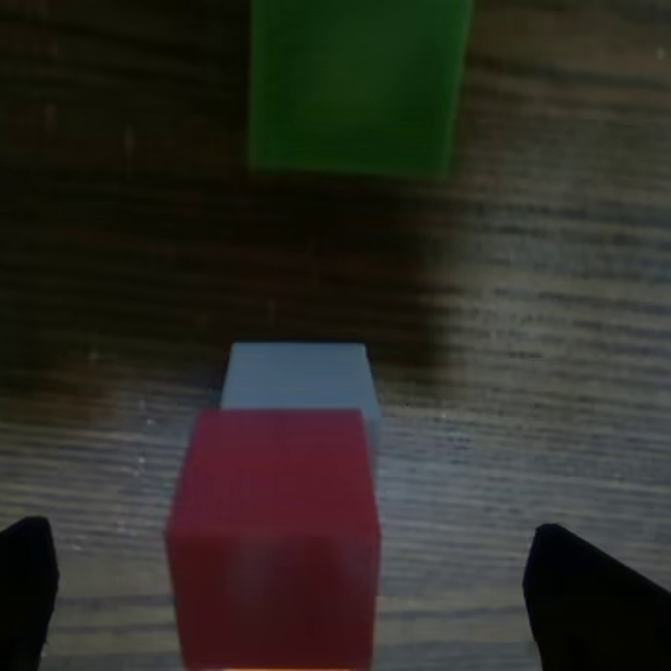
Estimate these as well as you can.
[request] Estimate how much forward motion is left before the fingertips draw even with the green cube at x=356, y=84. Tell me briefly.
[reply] Something like 0.8 cm.
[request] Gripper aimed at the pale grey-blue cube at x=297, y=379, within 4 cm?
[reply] yes
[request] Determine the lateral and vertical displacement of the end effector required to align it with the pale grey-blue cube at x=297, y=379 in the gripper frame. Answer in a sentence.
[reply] Aligning the claw with the pale grey-blue cube at x=297, y=379 in the gripper's frame takes 0.1 cm right and 2.1 cm up.
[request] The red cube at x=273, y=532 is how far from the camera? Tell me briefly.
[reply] Approximately 7.2 cm.
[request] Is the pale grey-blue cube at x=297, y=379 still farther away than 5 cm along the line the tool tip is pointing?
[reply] no
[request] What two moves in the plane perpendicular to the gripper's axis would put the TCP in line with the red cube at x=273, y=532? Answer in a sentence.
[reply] Move 0.0 cm left and 2.2 cm up to align with the red cube at x=273, y=532.
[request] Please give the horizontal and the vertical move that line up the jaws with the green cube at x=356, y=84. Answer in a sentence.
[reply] Go 0.8 cm right and 7.0 cm up.
